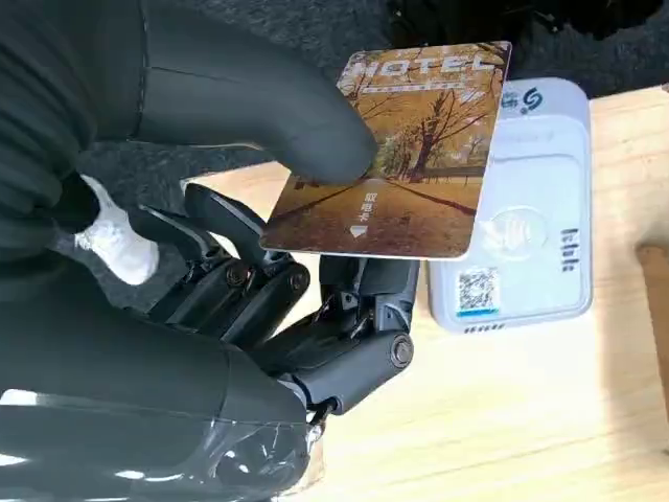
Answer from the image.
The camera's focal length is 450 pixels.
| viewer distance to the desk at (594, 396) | 27.8 cm |
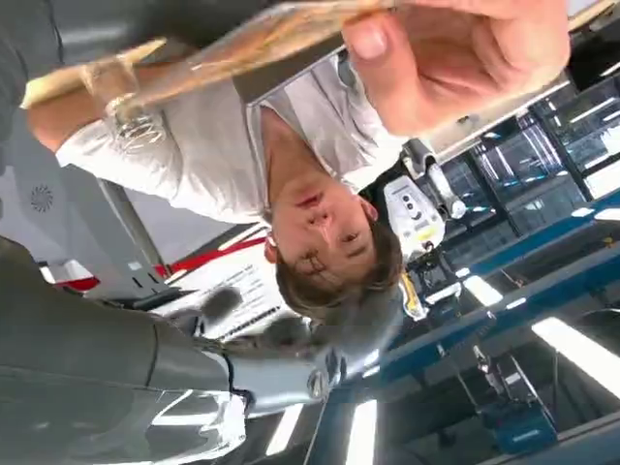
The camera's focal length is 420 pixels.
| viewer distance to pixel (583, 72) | 286.2 cm |
